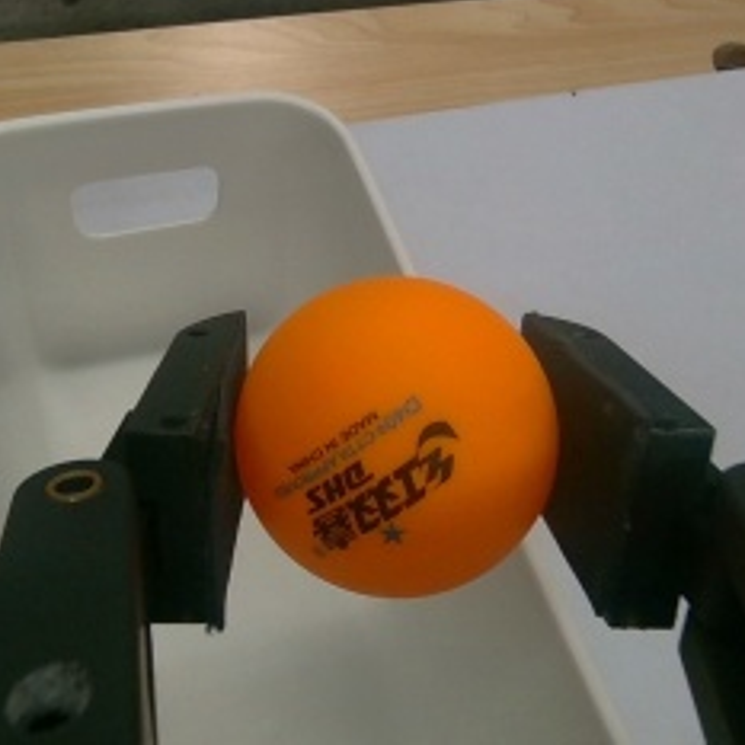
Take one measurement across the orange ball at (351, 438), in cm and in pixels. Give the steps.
Physical span ≈ 4.0 cm
Edges: (238, 438), (557, 438)
Apparent span = 557 - 238 = 319 px
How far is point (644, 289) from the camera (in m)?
0.29
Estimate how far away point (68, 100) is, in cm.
32.5
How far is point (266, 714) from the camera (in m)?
0.20
